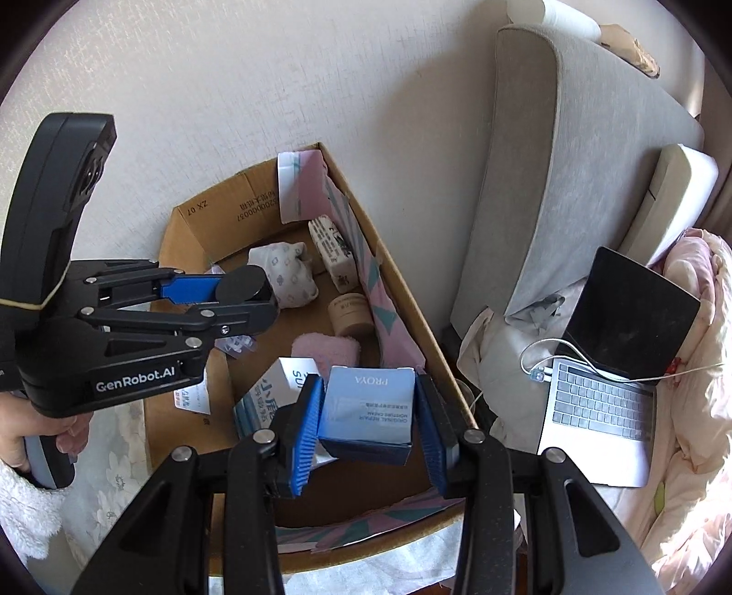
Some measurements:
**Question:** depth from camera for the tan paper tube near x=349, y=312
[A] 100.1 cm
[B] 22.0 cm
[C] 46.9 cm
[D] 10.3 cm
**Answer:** [B] 22.0 cm

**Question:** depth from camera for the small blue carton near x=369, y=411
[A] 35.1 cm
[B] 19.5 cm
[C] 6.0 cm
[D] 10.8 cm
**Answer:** [D] 10.8 cm

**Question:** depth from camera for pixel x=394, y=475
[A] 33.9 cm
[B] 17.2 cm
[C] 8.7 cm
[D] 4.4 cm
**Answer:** [B] 17.2 cm

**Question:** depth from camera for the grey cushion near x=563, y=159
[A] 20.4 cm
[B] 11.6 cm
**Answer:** [A] 20.4 cm

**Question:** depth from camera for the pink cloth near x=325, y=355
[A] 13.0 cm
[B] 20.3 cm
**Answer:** [B] 20.3 cm

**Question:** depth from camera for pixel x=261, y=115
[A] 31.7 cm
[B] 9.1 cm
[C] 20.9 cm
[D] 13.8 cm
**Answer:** [C] 20.9 cm

